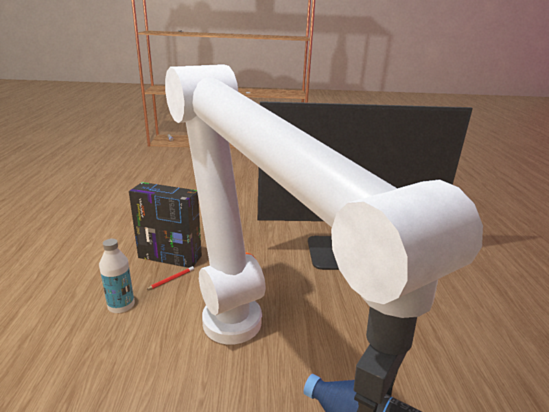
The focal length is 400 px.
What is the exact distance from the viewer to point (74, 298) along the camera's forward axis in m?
0.960

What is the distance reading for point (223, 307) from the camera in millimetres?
801

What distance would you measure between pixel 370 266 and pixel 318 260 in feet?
2.476

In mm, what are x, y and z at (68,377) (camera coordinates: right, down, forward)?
(-395, 329, 760)

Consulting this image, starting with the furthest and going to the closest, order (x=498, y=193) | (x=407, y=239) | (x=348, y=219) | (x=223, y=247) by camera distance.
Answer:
(x=498, y=193) > (x=223, y=247) > (x=348, y=219) > (x=407, y=239)

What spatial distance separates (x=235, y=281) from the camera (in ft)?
2.643

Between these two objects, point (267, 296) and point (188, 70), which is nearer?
point (188, 70)

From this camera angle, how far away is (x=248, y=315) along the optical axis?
879mm

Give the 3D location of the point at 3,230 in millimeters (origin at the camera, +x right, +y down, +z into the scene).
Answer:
(-840, 75, 1225)

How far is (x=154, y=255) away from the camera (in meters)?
1.098

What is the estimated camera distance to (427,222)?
1.166 feet

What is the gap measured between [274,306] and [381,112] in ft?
1.798

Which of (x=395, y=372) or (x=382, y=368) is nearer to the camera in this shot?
(x=382, y=368)

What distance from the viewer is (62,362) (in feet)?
2.590

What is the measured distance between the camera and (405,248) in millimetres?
335

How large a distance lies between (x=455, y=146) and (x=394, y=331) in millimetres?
761

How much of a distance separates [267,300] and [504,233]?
0.869 metres
